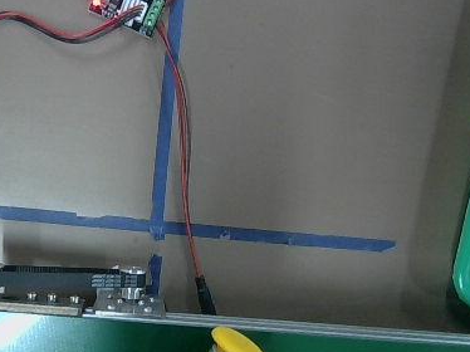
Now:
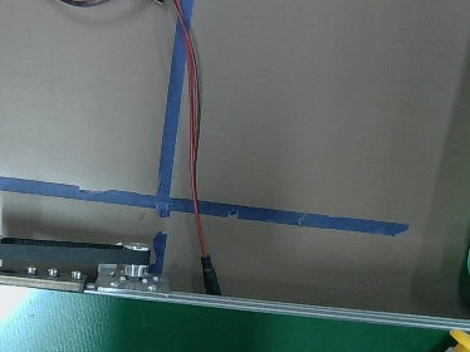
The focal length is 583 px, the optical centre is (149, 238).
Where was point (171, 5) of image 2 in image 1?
[159, 40]
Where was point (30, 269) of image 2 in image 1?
[31, 295]
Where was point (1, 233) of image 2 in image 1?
[3, 260]
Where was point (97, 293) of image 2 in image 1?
[95, 317]
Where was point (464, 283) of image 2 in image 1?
[451, 297]
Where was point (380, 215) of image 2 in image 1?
[366, 233]
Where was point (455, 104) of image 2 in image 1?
[435, 125]
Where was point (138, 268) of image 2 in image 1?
[135, 291]
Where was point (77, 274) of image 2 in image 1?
[75, 299]
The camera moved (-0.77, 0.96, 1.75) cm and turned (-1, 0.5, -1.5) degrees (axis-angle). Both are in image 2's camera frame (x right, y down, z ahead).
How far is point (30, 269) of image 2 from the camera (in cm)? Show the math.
Match in image 1: (31, 295)
Lens distortion: small
Without the rotation = (31, 295) rotated by (1, -0.5, 1.5) degrees = (25, 282)
Parallax in y = 282 - 269 = 13 px
Pixels from centre = 282 - 238 = 44 px
Depth = (focal length * move down - pixels from centre * move ahead) / parallax = (583 * 0.96 - 44 * 1.75) / 13 = (559.68 - 77) / 13 = 482.68 / 13 = 37.1 cm
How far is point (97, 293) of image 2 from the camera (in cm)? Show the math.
Match in image 1: (95, 317)
Lens distortion: small
Without the rotation = (95, 317) rotated by (1, -0.5, 1.5) degrees = (88, 305)
Parallax in y = 305 - 293 = 12 px
Pixels from centre = 305 - 238 = 67 px
Depth = (focal length * move down - pixels from centre * move ahead) / parallax = (583 * 0.96 - 67 * 1.75) / 12 = (559.68 - 117.25) / 12 = 442.43 / 12 = 36.9 cm
